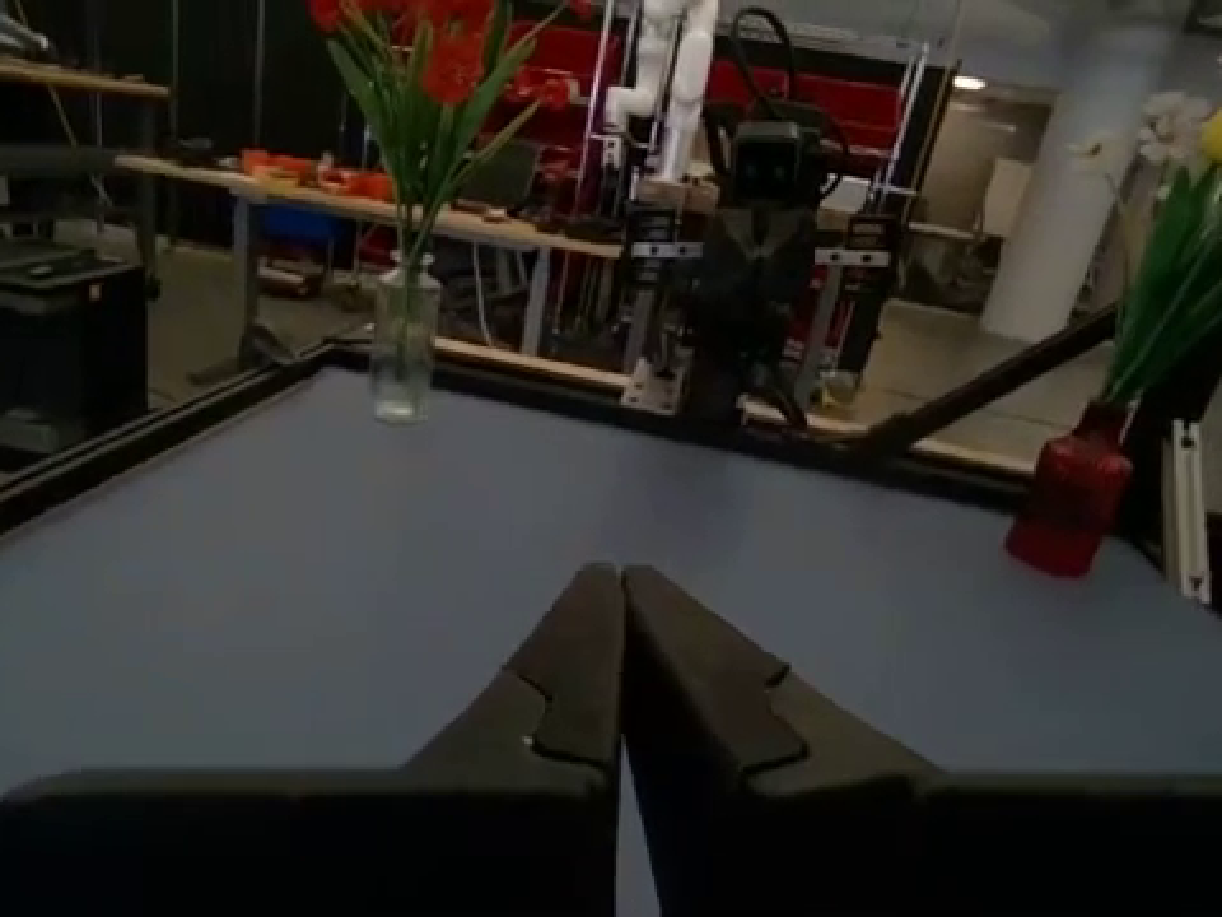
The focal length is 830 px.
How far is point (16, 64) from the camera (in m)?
3.230
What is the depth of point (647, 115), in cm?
257.0
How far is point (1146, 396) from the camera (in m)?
0.675
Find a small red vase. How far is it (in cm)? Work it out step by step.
Pixel: (1073, 497)
Edges: (1044, 569), (1109, 408)
Apparent size = sqrt((1109 - 1044)**2 + (569 - 408)**2) = 174 px
True size ~ 12.5 cm
Depth = focal length * true size / apparent size = 830 * 12.5 / 174 = 59.6 cm
